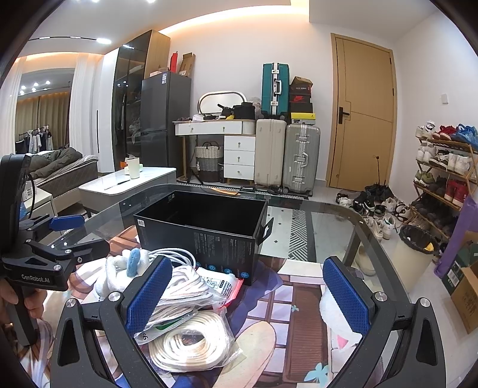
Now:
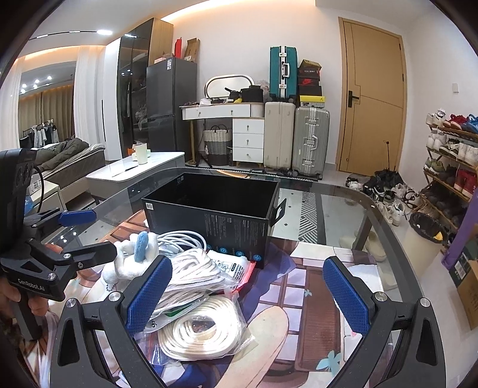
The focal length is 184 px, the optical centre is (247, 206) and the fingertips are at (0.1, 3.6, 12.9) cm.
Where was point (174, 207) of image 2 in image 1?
[165, 225]
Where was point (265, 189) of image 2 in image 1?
[253, 209]
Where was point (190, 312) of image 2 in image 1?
[179, 326]
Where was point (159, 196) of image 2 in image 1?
[150, 213]
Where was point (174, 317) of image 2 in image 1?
[164, 330]
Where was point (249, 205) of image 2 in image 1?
[236, 224]
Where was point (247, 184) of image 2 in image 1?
[236, 204]
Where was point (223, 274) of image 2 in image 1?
[211, 291]
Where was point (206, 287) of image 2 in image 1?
[195, 302]
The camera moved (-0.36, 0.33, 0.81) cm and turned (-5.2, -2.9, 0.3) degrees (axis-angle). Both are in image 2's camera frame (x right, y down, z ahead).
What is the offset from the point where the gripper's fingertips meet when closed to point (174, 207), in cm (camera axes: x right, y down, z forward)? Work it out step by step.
Same point in image 1: (165, 225)
Lens distortion: small
Corrected for the turn = (165, 225) rotated by (5.2, 2.9, -0.3) degrees = (176, 208)
Parallax in x = 176 - 174 = 2 px, too small to triangulate
Estimated depth ≈ 20.9 cm
Right of the camera ≈ -8.8 cm
Down from the camera ≈ 0.1 cm
From the fingertips = (right, down, depth) - fingertips = (-8.8, 0.1, 20.9) - (0.1, 3.6, 12.9) = (-8.9, -3.5, 8.0) cm
Between the fingers? no
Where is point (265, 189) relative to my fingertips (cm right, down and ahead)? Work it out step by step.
Same point in image 1: (253, 209)
Lens distortion: small
Corrected for the turn = (253, 209) rotated by (5.2, 2.9, -0.3) degrees = (262, 192)
Parallax in x = 262 - 265 = -3 px, too small to triangulate
Estimated depth ≈ 29.4 cm
Right of the camera = (x - centre x) · depth / focal length = (265 - 247) · 29.4 / 184 = 2.9 cm
Down from the camera = (y - centre y) · depth / focal length = (189 - 206) · 29.4 / 184 = -2.7 cm
From the fingertips = (right, down, depth) - fingertips = (2.9, -2.7, 29.4) - (0.1, 3.6, 12.9) = (2.8, -6.3, 16.5) cm
Between the fingers? no
